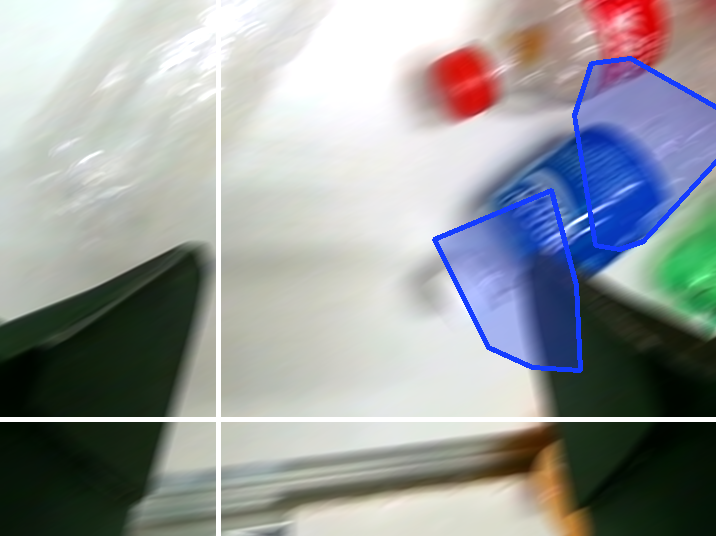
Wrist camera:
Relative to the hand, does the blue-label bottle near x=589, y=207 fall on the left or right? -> Right
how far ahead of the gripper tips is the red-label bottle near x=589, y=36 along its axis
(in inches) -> Around 4.9 inches
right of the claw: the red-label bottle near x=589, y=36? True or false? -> True
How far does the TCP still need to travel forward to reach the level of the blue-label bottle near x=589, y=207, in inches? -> Around 3.3 inches
